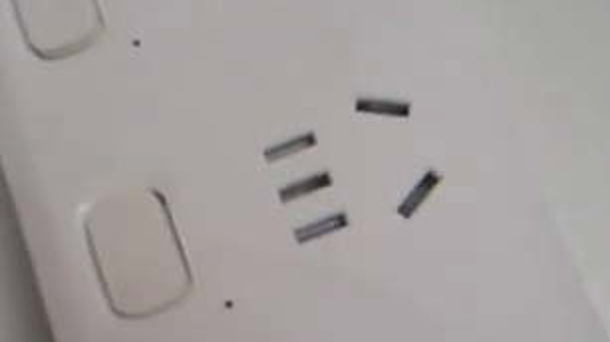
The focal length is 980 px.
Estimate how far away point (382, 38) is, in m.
0.143
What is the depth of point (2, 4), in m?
0.152
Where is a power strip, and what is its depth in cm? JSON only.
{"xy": [269, 191], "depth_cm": 13.9}
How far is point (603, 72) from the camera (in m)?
0.165
